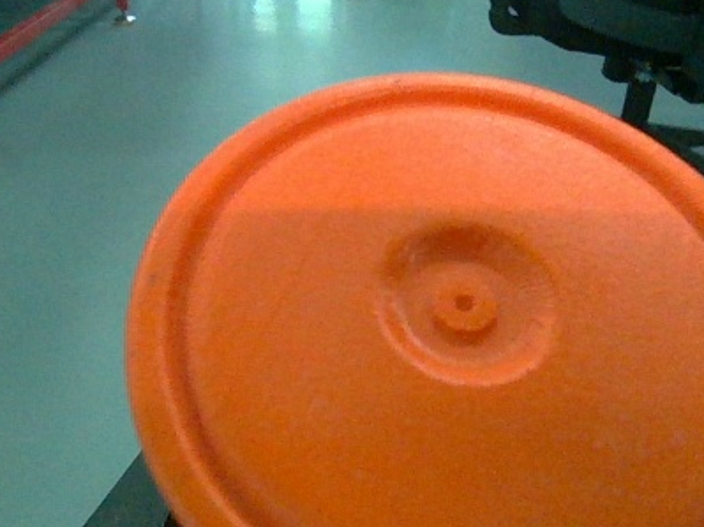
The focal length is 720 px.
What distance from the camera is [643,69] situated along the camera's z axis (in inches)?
50.80

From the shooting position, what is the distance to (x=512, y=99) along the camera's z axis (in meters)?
0.065

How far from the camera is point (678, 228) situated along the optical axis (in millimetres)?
63

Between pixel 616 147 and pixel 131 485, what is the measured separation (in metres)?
0.059

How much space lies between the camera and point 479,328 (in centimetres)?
6.3

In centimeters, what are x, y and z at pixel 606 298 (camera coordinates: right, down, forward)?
(2.2, 0.3, 6.3)

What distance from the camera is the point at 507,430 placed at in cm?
6.4

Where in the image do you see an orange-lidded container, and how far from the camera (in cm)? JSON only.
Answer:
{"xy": [473, 363], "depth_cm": 6.3}

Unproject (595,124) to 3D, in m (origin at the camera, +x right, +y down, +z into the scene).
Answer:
(0.022, -0.013, 0.065)

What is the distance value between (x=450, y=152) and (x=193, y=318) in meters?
0.027

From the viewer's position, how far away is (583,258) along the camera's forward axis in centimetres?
6.3

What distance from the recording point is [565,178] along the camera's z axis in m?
0.064

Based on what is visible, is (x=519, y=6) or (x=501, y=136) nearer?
(x=501, y=136)

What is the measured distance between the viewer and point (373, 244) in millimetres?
63

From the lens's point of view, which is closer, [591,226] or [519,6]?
[591,226]
